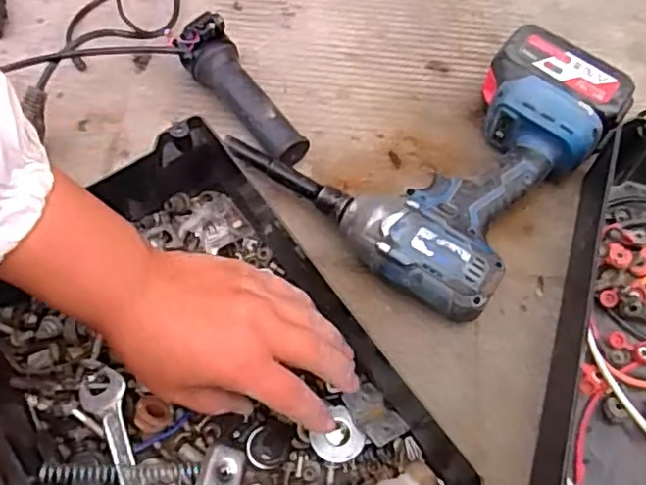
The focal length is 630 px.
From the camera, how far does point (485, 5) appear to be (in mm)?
634

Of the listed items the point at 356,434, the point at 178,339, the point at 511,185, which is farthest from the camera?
the point at 511,185

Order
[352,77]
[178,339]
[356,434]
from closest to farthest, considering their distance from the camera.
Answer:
1. [178,339]
2. [356,434]
3. [352,77]

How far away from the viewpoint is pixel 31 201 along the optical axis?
306 millimetres

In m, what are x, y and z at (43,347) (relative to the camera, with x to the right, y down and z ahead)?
(-0.194, 0.073, 0.453)

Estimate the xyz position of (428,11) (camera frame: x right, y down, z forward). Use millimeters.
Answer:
(105, -230, 627)

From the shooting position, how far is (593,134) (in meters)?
0.50

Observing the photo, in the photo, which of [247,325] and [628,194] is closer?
[247,325]

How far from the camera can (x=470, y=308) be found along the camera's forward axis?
45.4 cm

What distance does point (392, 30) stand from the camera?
24.31 inches

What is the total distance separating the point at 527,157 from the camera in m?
0.50

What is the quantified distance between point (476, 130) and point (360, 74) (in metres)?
0.12

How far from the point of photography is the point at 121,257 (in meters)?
0.34

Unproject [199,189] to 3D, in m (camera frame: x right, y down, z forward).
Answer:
(-0.099, -0.042, 0.515)

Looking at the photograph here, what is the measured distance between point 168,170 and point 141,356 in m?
0.17

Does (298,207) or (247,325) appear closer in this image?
(247,325)

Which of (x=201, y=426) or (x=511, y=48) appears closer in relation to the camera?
(x=201, y=426)

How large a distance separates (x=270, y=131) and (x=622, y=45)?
37.7 cm

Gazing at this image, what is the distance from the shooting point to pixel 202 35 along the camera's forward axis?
21.28 inches

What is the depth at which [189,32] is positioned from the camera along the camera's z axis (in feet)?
1.76

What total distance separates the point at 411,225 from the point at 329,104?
16.9 centimetres

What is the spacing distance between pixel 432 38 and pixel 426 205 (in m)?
0.21

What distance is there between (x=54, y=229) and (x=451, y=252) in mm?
265
